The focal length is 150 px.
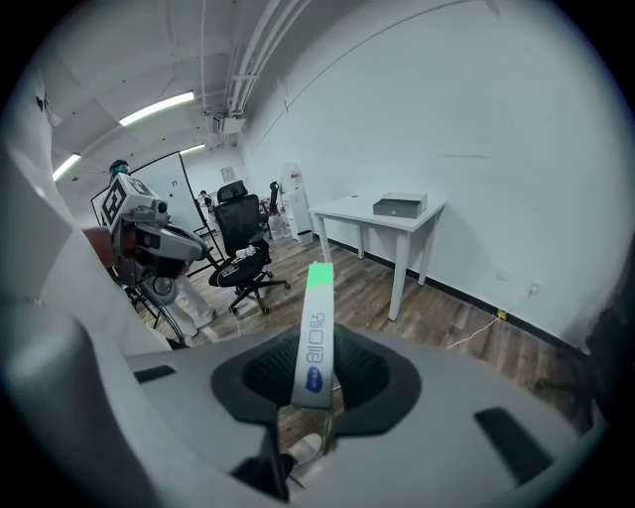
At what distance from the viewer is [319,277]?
0.118 metres

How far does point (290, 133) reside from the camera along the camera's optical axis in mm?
1867

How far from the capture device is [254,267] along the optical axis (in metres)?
1.114

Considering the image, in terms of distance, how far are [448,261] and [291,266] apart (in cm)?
166.1

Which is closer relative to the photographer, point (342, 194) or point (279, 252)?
point (342, 194)

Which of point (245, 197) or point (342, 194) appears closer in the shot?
point (245, 197)

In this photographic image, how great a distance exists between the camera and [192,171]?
3589 mm

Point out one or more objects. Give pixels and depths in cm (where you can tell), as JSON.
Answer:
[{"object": "white table", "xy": [357, 213], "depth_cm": 85.5}, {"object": "grey box", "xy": [399, 205]}]

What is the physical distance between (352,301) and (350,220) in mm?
698

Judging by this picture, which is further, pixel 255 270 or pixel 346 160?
pixel 346 160

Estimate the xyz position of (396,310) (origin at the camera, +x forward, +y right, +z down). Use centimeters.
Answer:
(91.9, 53.3, 40.1)

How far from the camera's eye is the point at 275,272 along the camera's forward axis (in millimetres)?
1834

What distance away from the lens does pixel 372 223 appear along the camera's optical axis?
757 mm

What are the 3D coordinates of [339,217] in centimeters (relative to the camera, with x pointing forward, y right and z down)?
(95.4, 13.8, -22.1)

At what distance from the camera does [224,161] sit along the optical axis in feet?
13.399

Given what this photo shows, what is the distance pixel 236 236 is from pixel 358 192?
4.262ft

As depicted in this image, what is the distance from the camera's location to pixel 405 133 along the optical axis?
81.7cm

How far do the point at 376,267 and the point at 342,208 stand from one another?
2.734ft
